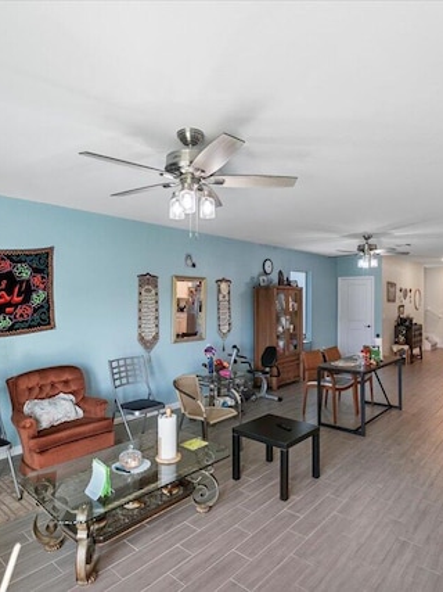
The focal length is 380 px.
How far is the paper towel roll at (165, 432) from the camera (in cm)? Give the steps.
Endpoints: (167, 407), (167, 463)
True span ≈ 39.9 cm
Apparent span = 463 - 407 = 56 px
Distance from the camera = focal length × true span / apparent span = 380 × 39.9 / 56 = 270.8 cm
